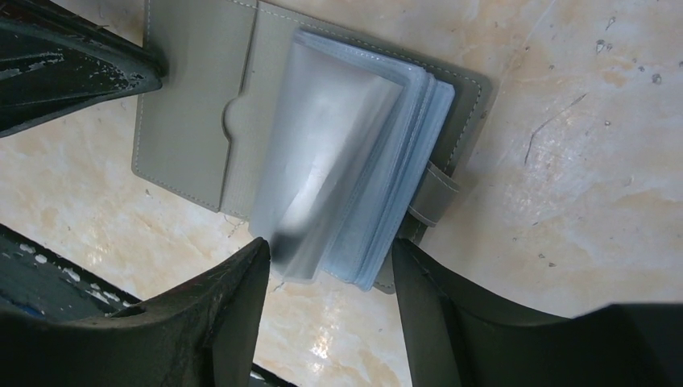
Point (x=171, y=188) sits 20.1 cm from the camera.
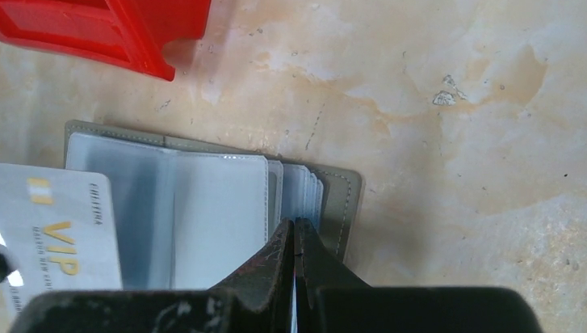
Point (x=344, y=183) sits 14.9 cm from the camera.
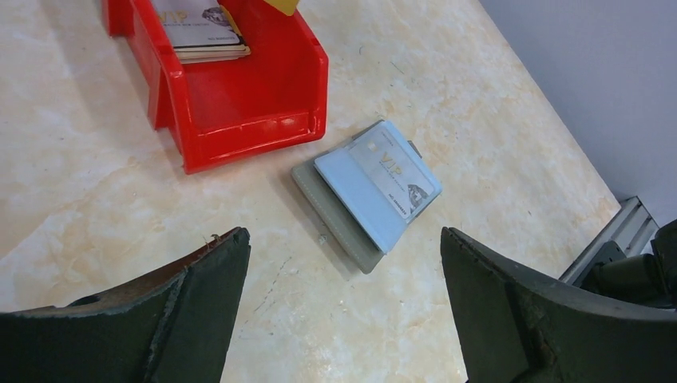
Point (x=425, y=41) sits 51.7 cm from the camera.
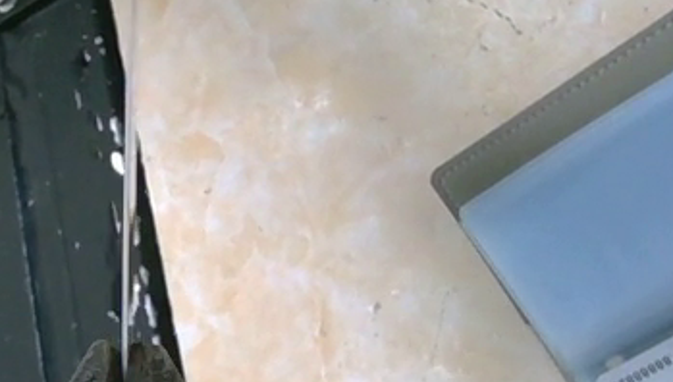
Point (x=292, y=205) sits 33.1 cm from the camera.
